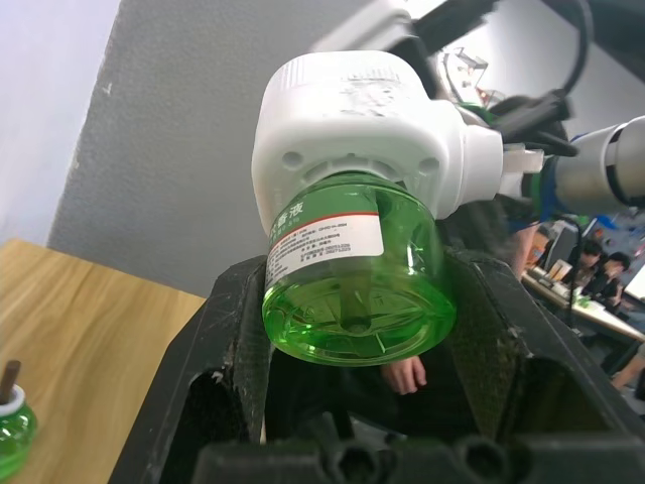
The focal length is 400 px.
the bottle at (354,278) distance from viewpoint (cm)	7.6
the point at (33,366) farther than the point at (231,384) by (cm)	24.6
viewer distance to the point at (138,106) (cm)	59.9
